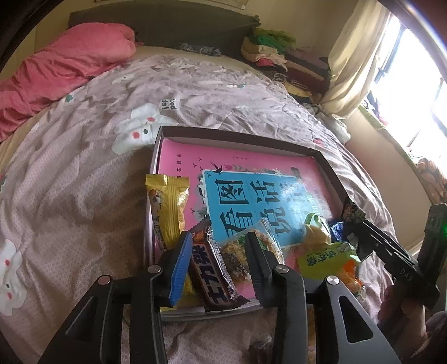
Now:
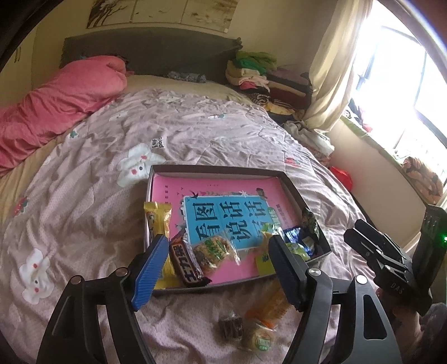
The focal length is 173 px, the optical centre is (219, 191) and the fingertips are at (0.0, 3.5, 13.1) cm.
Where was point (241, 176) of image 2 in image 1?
[273, 151]
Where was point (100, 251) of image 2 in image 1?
[82, 246]
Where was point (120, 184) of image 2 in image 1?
[115, 150]
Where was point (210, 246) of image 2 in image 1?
[247, 247]
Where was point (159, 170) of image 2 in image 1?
[170, 133]
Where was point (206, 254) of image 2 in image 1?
[241, 258]
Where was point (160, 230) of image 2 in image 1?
[171, 219]
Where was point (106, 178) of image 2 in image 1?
[98, 143]
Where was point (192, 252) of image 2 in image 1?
[220, 257]
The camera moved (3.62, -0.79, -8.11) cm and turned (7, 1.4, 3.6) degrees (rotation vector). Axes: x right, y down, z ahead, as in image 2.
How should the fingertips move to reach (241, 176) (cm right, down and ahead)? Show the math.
Match in image 1: (273, 151)
Lens distortion: too large to triangulate
Estimated depth ≈ 37.6 cm
Right of the camera = (x - centre x) * depth / focal length = (241 - 219) * 37.6 / 173 = 4.8 cm
Down from the camera = (y - centre y) * depth / focal length = (176 - 191) * 37.6 / 173 = -3.3 cm
Offset = (right, down, depth) - fingertips = (4.8, -3.3, 37.6) - (0.0, 3.5, 13.1) = (4.8, -6.8, 24.5) cm
Between the fingers? no
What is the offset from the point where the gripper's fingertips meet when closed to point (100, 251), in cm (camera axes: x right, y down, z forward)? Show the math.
Match in image 1: (82, 246)
Lens distortion: large, but it mostly cancels out here
With the camera's turn undone = (82, 246) rotated by (-7, -1.4, -3.6) degrees = (72, 281)
Disparity in y = 281 - 251 = 30 px
Pixels from centre = 281 - 191 = 90 px
Depth = (focal length * move down - pixels from centre * move ahead) / disparity = (173 * (-0.79) - 90 * (-8.11)) / 30 = (-136.67 - (-729.9)) / 30 = 593.23 / 30 = 19.8 cm
Right of the camera ≈ -17.5 cm
Down from the camera ≈ 8.7 cm
Offset = (right, down, depth) - fingertips = (-17.5, 8.7, 19.8) - (0.0, 3.5, 13.1) = (-17.5, 5.2, 6.7) cm
Between the fingers? no
